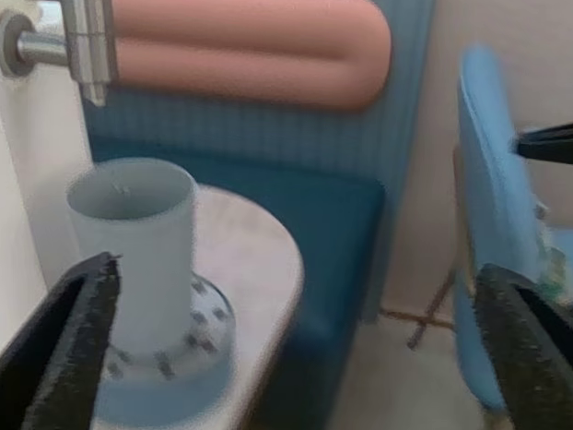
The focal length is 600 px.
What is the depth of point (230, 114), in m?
1.418
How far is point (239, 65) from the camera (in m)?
1.266
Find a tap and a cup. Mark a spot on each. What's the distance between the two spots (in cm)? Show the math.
Tap: at (26, 48), depth ≈ 34.8 cm
Cup: at (133, 198), depth ≈ 41.8 cm
Gap in the image plane ≈ 9.1 cm
Depth gap = 41.8 − 34.8 = 7.0 cm
Distance = √(gap in the image plane² + depth gap²) = √(9.1² + 7.0²) = 11.5 cm
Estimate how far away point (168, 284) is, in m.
0.396
